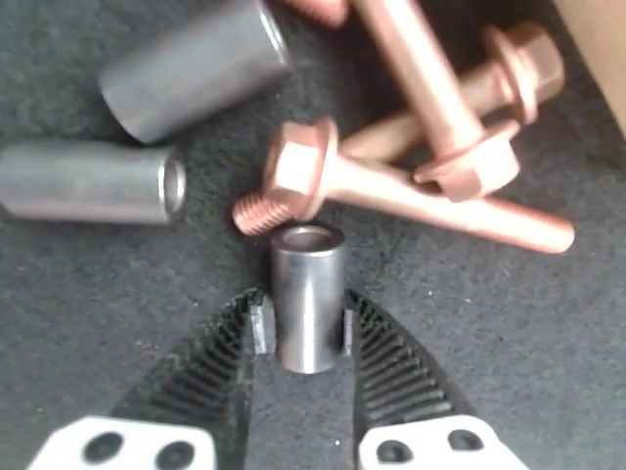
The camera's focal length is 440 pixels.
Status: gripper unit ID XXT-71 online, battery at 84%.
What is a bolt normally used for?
A bolt is normally used to fasten parts together.
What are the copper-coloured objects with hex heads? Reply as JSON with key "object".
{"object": "flange bolts"}
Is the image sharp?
No, it's somewhat blurry.
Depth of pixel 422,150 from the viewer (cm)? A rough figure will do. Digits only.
11
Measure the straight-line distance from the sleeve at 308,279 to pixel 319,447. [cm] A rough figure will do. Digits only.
7
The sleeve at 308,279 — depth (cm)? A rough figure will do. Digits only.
11
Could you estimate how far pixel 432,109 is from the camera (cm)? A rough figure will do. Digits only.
9
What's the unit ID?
The unit ID is XXT-71.
